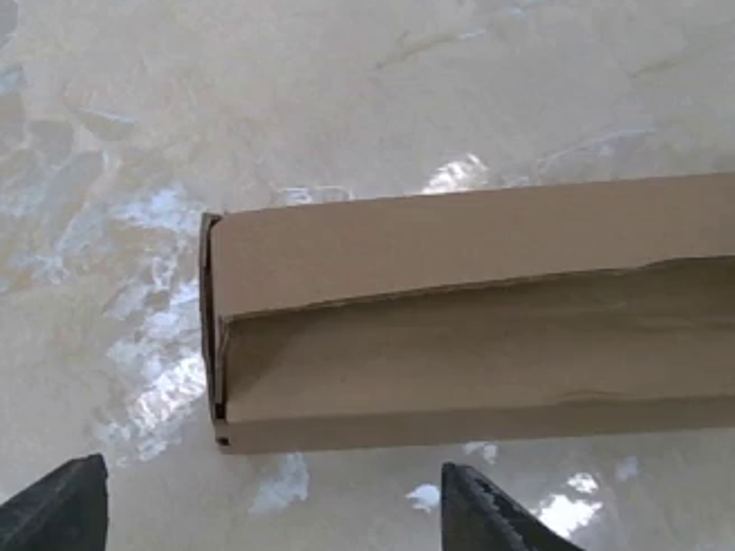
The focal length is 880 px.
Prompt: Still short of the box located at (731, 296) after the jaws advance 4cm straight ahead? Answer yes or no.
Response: Yes

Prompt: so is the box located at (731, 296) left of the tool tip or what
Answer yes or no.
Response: No

